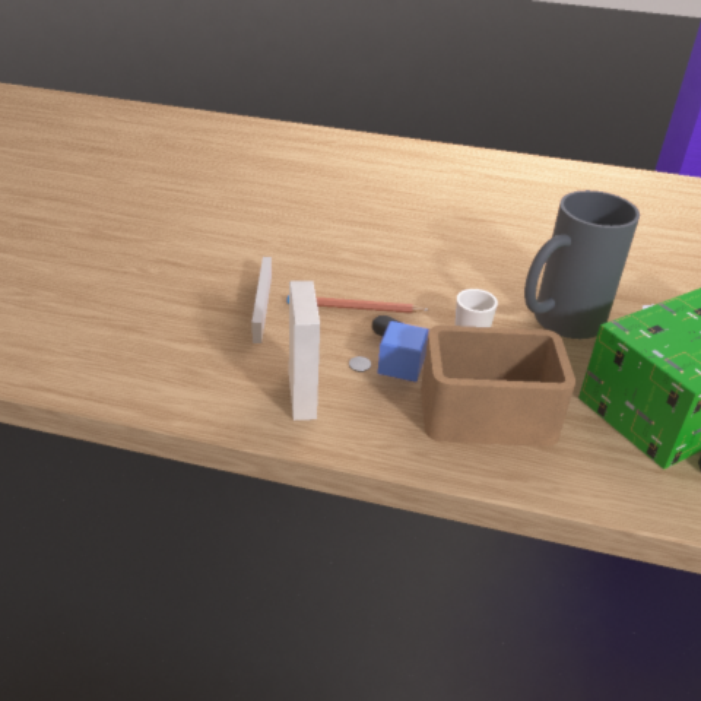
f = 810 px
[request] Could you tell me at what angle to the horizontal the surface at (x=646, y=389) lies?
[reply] 90 degrees
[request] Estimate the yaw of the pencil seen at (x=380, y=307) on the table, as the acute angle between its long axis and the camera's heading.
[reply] 89 degrees
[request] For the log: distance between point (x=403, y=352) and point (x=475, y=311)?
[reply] 0.080 meters
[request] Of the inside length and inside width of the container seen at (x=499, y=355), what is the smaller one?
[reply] 0.057 meters
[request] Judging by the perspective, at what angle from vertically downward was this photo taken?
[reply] 52 degrees
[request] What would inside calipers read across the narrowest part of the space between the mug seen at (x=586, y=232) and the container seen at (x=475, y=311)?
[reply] 0.023 meters
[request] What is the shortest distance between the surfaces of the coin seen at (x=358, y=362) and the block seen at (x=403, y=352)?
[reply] 0.008 meters
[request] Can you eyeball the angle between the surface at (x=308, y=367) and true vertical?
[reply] 0 degrees
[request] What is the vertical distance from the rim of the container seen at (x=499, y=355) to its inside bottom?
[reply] 0.050 meters
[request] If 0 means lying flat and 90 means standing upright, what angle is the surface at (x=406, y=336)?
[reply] 0 degrees
